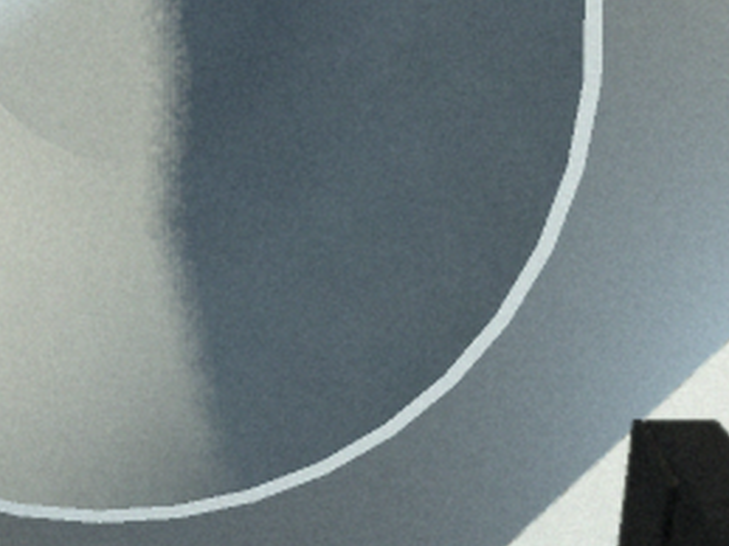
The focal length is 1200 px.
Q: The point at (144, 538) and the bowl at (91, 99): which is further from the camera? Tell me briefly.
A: The point at (144, 538), by depth.
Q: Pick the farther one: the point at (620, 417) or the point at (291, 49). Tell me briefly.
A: The more distant is the point at (620, 417).
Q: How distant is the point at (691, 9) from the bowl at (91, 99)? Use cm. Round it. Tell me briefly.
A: I get 14 centimeters.
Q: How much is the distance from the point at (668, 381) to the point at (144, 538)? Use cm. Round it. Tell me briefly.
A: About 15 centimeters apart.
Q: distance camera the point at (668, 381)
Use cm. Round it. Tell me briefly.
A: The point at (668, 381) sits about 31 centimeters away.
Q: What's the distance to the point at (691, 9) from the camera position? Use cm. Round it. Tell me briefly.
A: Approximately 27 centimeters.
